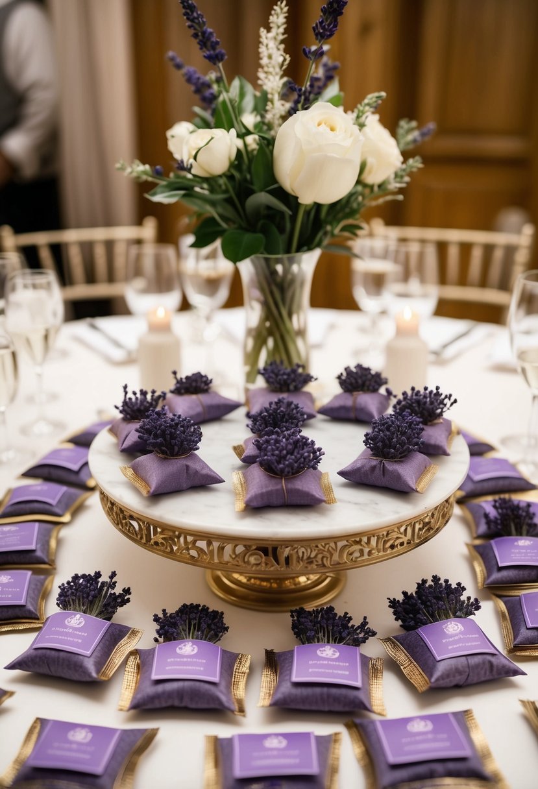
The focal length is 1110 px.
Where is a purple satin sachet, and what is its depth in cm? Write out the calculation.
Location: (169, 473)
Endpoints: (122, 472), (219, 474)
Size in pixels = √((219 - 122)² + (474 - 472)²) = 97 px
True size ≈ 9.0 cm
Distance = focal length · true size / size in pixels = 1110 · 9.0 / 97 = 103.0 cm
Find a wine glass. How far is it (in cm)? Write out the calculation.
Location: (34, 329)
Endpoints: (31, 269), (42, 435)
Size in pixels = √((42 - 31)² + (435 - 269)²) = 166 px
True size ≈ 21.2 cm
Distance = focal length · true size / size in pixels = 1110 · 21.2 / 166 = 141.8 cm
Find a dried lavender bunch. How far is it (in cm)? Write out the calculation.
Location: (432, 603)
Endpoints: (389, 607), (476, 597)
Size in pixels = √((476 - 389)² + (607 - 597)²) = 88 px
True size ≈ 7.9 cm
Distance = focal length · true size / size in pixels = 1110 · 7.9 / 88 = 99.6 cm
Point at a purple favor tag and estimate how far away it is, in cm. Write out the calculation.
Location: (422, 738)
Endpoints: (379, 738), (466, 740)
Size in pixels = √((466 - 379)² + (740 - 738)²) = 87 px
True size ≈ 6.7 cm
Distance = focal length · true size / size in pixels = 1110 · 6.7 / 87 = 85.5 cm
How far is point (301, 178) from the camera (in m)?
1.16
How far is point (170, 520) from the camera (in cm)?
98.2
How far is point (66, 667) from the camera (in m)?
0.94
